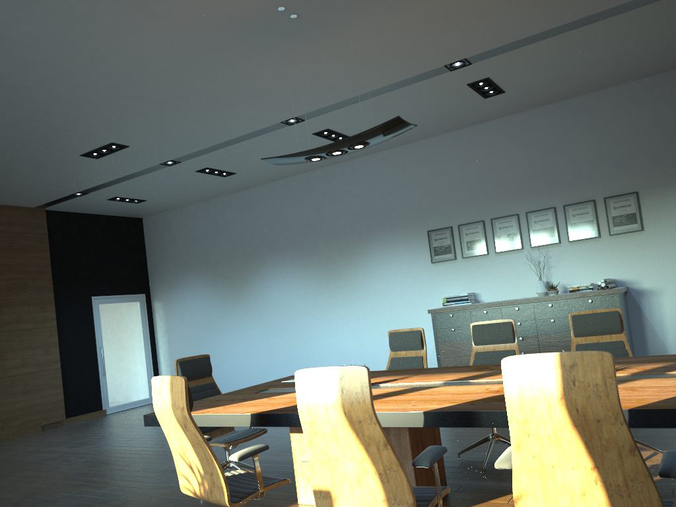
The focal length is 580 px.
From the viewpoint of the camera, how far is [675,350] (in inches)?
274

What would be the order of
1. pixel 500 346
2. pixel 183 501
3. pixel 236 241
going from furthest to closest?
pixel 236 241 > pixel 500 346 > pixel 183 501

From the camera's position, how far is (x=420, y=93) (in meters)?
6.68

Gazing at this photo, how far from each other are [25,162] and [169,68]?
129 inches

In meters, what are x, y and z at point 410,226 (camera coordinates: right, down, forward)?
(1.09, -0.81, 8.75)

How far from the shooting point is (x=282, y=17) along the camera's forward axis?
15.1 feet

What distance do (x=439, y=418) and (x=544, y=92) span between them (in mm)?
5554

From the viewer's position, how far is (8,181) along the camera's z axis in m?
8.19

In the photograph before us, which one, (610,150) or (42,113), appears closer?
(42,113)

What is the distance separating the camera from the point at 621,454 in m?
2.06

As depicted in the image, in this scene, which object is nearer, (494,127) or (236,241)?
(494,127)

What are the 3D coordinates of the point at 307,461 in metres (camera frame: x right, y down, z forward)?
(-0.15, 0.90, 2.92)

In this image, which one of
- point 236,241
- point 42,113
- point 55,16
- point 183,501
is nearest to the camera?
point 55,16

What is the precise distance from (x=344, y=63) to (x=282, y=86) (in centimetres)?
74

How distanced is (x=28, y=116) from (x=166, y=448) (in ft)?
12.9

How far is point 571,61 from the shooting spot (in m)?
6.26

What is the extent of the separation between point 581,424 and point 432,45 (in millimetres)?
4325

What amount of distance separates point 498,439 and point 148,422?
2.73 meters

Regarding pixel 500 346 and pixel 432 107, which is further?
pixel 432 107

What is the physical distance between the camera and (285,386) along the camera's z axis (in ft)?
15.9

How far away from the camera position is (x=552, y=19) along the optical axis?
5.22 metres

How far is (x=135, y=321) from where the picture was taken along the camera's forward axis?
11.5 m

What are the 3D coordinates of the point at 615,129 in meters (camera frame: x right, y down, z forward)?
(3.44, -1.87, 7.25)
